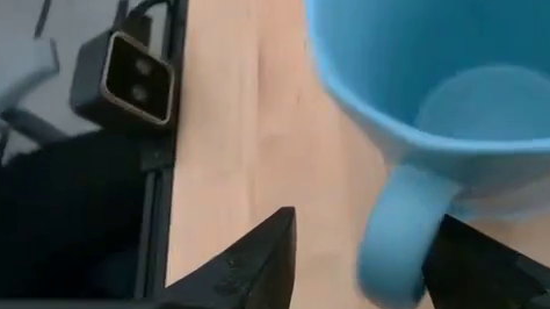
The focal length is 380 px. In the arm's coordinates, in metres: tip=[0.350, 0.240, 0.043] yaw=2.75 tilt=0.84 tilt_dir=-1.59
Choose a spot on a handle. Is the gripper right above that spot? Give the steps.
Handle: pixel (396, 243)
Spot straight below the gripper: (399, 247)
Offset right in the picture ≈ 0.016 m
Offset up in the picture ≈ -0.014 m
Picture right, in the arm's axes = (cos(yaw), sin(yaw)) = (cos(2.75), sin(2.75)) = (-0.924, 0.382)
Picture up, in the arm's axes = (-sin(yaw), cos(yaw)) = (-0.382, -0.924)
Move = offset right × picture right + offset up × picture up = 0.016 × (-0.924, 0.382) + (-0.014) × (-0.382, -0.924) = (-0.009, 0.019) m
Target = tip + move = (0.350, 0.240) + (-0.009, 0.019) = (0.341, 0.259) m
Distance to move = √((-0.009)² + 0.019²) = 0.021 m
Lined up (within 0.02 m)? 0.021 ≥ 0.02, so no
